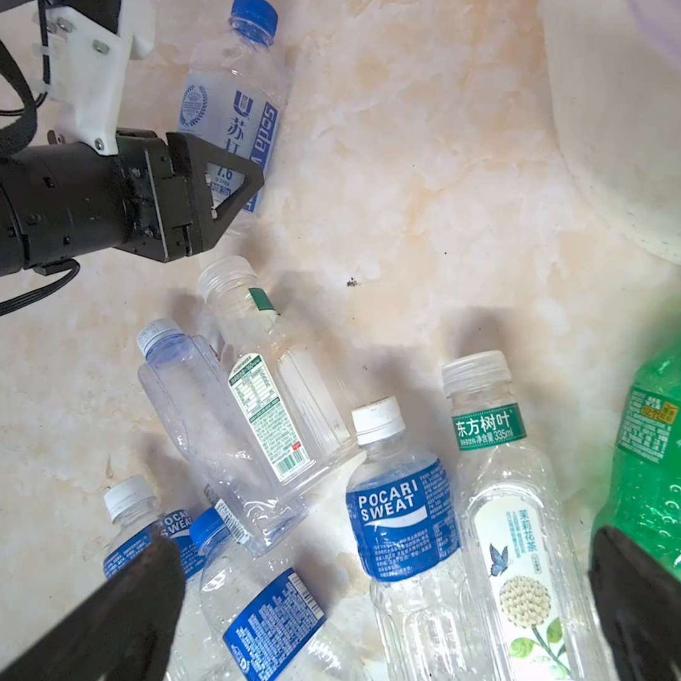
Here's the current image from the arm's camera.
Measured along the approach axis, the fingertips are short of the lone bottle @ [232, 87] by 0.274 m.
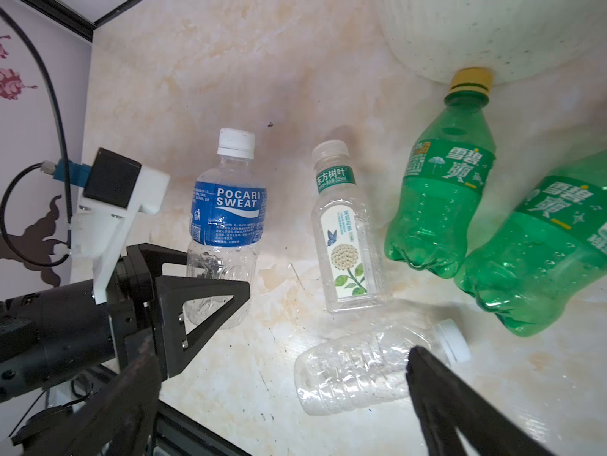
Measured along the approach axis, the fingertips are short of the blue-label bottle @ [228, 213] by 0.115 m.
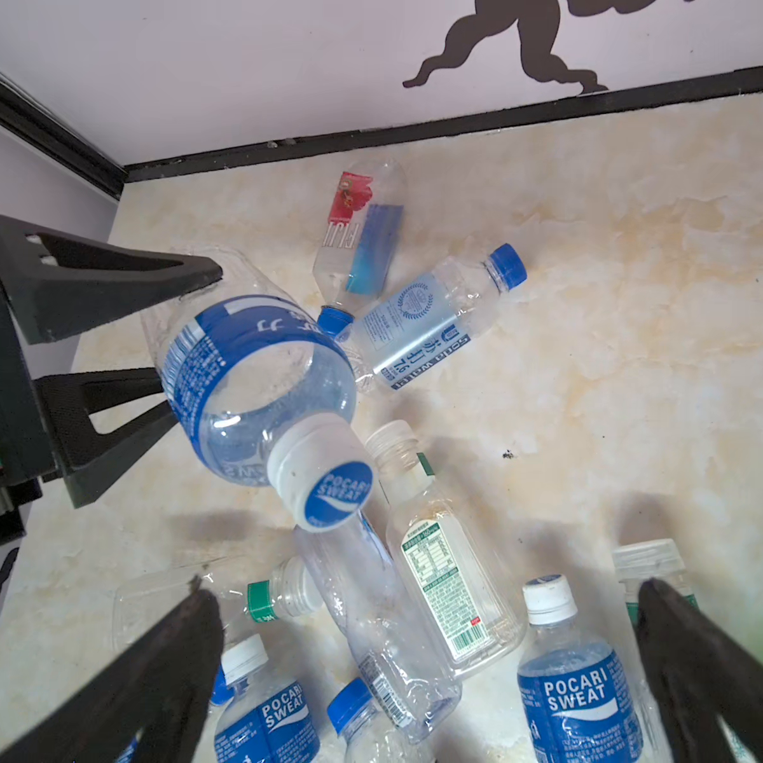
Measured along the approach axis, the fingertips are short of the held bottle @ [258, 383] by 0.067 m.
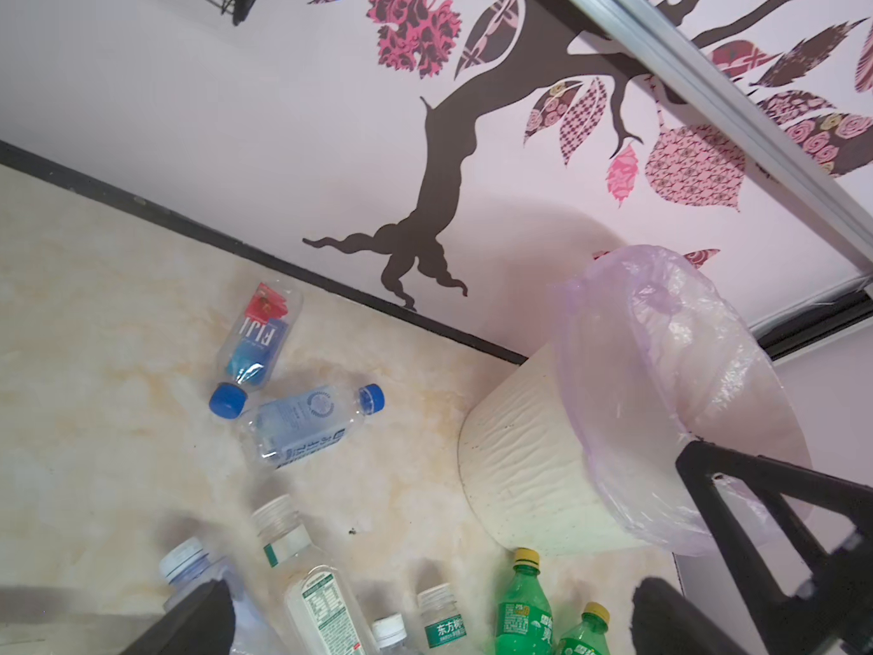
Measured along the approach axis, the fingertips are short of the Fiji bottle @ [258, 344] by 0.349 m.
